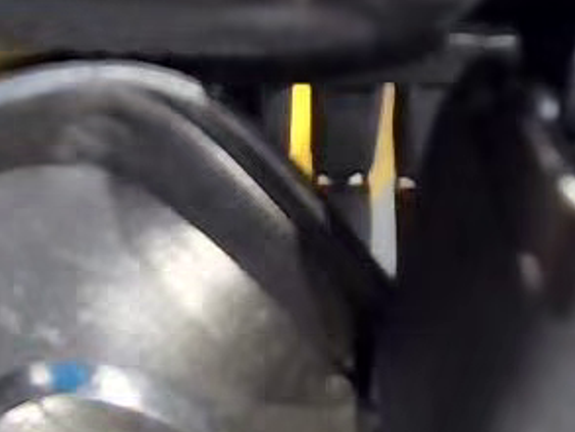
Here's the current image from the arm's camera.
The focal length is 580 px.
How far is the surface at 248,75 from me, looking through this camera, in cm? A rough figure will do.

8 centimeters

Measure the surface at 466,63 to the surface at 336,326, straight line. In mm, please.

41 millimeters

